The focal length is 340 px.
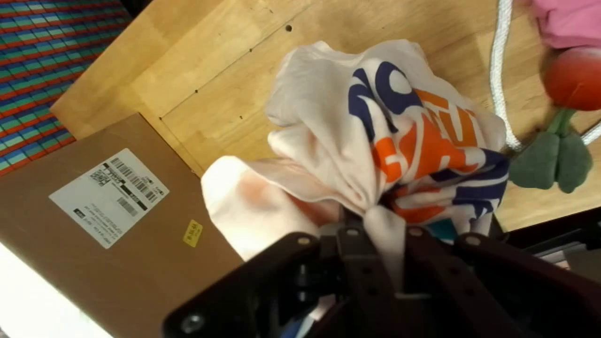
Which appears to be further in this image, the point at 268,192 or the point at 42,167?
the point at 42,167

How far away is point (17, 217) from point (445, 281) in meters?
0.499

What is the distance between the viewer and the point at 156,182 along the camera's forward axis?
60.8cm

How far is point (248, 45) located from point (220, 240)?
366 millimetres

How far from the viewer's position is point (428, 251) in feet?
0.372

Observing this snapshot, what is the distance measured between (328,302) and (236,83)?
1.618 ft

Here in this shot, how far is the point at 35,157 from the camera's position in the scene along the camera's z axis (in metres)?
0.807

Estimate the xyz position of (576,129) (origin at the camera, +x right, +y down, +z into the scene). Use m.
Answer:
(0.365, -0.055, 0.459)

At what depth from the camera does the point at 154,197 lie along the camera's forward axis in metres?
0.590

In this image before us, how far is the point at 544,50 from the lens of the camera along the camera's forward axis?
42.7 centimetres

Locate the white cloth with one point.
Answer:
[323, 112]

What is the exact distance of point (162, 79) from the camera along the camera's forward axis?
60.3 centimetres

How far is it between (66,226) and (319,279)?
0.463 meters

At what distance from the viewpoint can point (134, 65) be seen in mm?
604

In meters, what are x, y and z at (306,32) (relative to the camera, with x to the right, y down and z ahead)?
(0.006, -0.200, 0.497)

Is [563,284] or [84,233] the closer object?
[563,284]

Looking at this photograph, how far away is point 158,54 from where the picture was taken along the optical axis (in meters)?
0.581

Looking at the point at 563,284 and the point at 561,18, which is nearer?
the point at 563,284
